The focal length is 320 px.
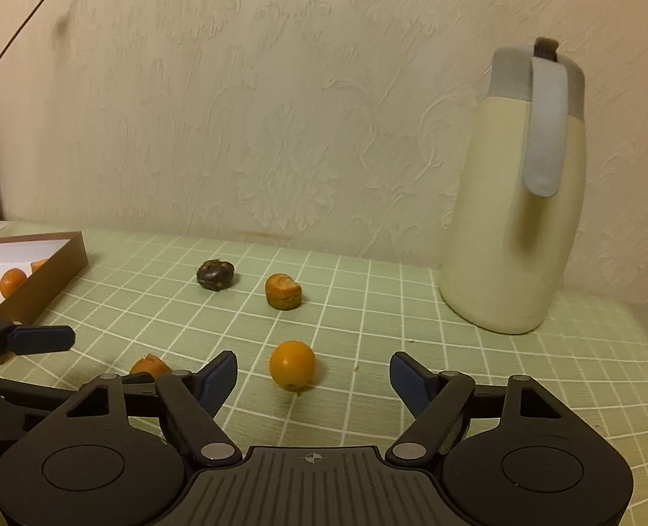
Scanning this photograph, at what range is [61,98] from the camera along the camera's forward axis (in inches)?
15.36

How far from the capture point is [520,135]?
0.703ft

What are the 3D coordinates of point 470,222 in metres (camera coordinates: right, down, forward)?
(0.136, -0.038, 0.281)

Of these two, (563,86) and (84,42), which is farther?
(84,42)

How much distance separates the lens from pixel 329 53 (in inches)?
12.94

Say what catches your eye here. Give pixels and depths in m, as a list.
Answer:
- round orange kumquat [292, 364]: 0.211 m

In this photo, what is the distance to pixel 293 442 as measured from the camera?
18.2 centimetres

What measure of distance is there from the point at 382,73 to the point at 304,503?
39.4 cm

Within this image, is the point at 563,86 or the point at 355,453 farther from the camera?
the point at 563,86

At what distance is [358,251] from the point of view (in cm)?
43.5

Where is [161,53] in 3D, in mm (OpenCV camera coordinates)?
(-225, -299, 349)

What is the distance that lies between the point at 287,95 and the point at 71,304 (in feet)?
1.15

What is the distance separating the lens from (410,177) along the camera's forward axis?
14.94 inches

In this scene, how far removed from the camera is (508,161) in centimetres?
22.9

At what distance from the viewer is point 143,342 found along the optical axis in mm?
248

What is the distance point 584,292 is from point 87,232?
2.646ft

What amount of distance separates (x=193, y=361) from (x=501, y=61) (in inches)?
14.64

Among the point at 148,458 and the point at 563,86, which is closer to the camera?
the point at 148,458
